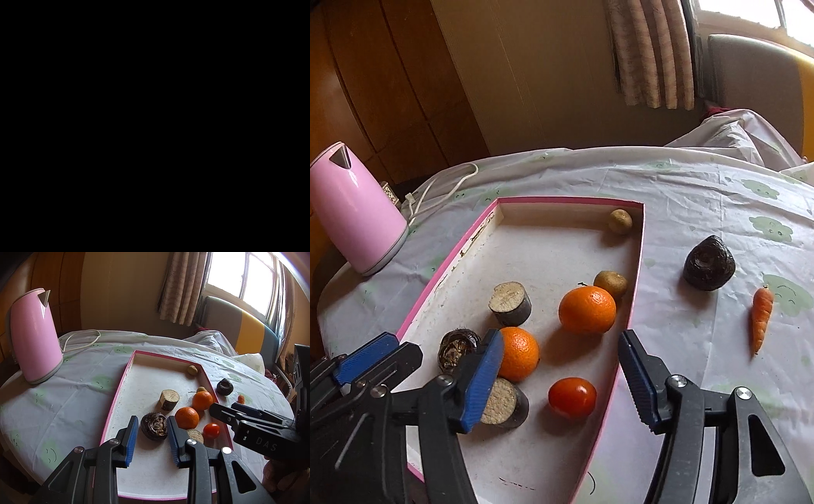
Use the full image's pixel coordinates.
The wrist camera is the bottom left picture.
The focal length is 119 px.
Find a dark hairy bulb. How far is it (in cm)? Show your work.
Location: (154, 426)
Endpoints: (153, 412), (154, 441)
Apparent size = √((154 - 153)² + (441 - 412)²) = 29 px
Actual size ≈ 4.1 cm
Depth = focal length × actual size / apparent size = 119 × 4.1 / 29 = 16.8 cm
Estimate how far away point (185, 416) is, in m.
0.17
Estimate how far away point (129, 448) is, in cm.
7.3
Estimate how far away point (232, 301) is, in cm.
79.7
